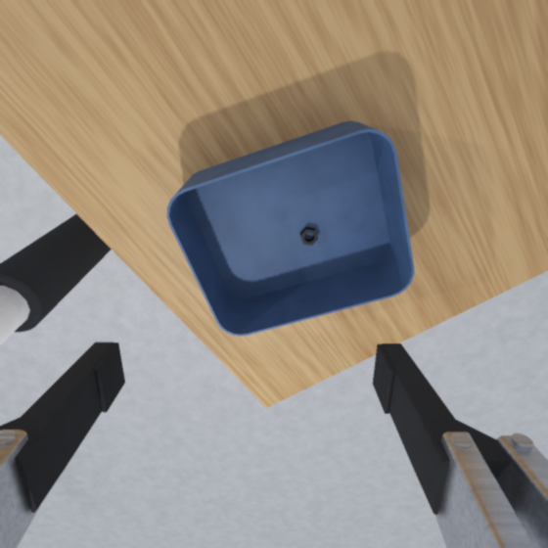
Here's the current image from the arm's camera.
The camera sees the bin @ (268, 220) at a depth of 429 millimetres.
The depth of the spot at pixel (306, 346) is 523 millimetres.
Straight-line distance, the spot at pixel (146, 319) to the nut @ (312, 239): 1368 millimetres.
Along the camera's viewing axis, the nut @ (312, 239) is 434 millimetres out.
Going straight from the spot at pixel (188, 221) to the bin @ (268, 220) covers 95 millimetres.
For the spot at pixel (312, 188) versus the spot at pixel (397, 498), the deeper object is the spot at pixel (397, 498).
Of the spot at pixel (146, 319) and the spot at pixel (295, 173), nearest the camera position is the spot at pixel (295, 173).
